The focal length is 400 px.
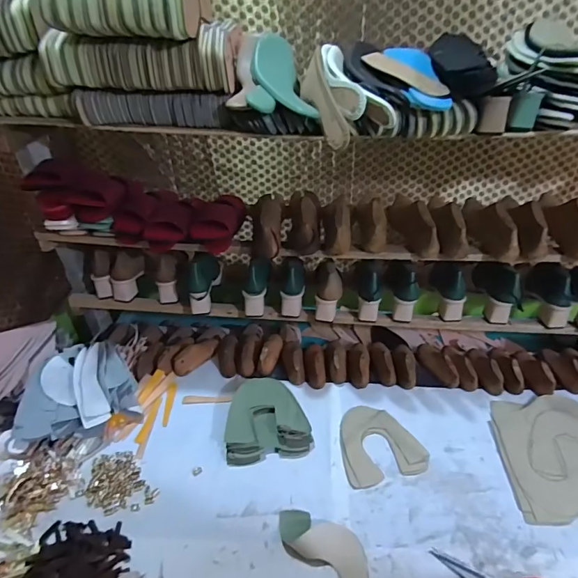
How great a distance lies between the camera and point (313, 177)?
1147mm

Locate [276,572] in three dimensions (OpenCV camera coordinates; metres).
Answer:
(-0.021, 0.455, 0.636)

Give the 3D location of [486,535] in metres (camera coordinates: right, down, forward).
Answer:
(0.335, 0.418, 0.673)

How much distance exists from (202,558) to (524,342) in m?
1.069

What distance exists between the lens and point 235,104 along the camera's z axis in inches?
27.26

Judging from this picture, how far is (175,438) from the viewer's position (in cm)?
84.0

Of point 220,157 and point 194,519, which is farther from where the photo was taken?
point 220,157

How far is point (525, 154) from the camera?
3.445 ft

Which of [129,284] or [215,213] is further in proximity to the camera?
[129,284]

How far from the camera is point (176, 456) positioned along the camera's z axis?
0.805m

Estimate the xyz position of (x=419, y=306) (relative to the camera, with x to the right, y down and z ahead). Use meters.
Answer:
(0.451, 0.061, 1.372)

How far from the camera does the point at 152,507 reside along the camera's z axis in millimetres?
726

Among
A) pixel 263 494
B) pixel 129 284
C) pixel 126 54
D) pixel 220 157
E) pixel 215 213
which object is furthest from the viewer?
pixel 220 157

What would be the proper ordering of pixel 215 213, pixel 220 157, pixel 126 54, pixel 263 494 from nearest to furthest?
pixel 126 54 → pixel 263 494 → pixel 215 213 → pixel 220 157

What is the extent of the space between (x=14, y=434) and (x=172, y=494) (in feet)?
1.132

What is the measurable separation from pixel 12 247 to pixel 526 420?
4.476 ft

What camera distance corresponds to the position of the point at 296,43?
0.962m

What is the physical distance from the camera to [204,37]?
67.5cm

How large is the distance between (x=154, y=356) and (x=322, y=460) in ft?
1.563

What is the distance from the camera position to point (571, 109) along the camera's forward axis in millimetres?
669

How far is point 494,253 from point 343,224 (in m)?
0.319

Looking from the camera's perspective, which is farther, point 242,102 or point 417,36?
point 417,36

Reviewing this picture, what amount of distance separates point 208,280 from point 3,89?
21.10 inches
